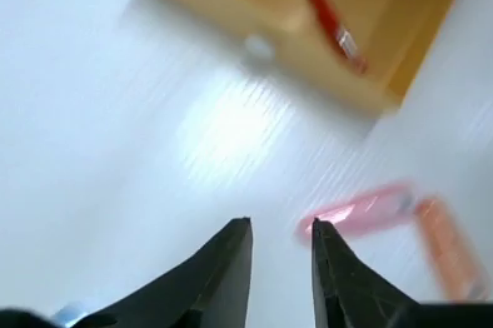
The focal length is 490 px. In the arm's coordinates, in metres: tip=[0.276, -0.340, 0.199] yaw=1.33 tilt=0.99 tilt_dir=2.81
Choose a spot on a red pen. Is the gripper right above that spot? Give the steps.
Red pen: pixel (338, 34)
Going straight down, the gripper lands at: (252, 229)
Error right in the picture ≈ 0.060 m
Error up in the picture ≈ 0.135 m
Picture right, in the arm's axes = (cos(yaw), sin(yaw)) = (cos(1.33), sin(1.33)) = (0.238, 0.971)
Picture up, in the arm's axes = (-sin(yaw), cos(yaw)) = (-0.971, 0.238)
Move = error right × picture right + error up × picture up = 0.060 × (0.238, 0.971) + 0.135 × (-0.971, 0.238) = (-0.117, 0.090) m
Goal = tip + move = (0.276, -0.340) + (-0.117, 0.090) = (0.159, -0.250) m
Distance to move = √((-0.117)² + 0.090²) = 0.148 m
Lined up (within 0.02 m)? 0.148 ≥ 0.02, so no
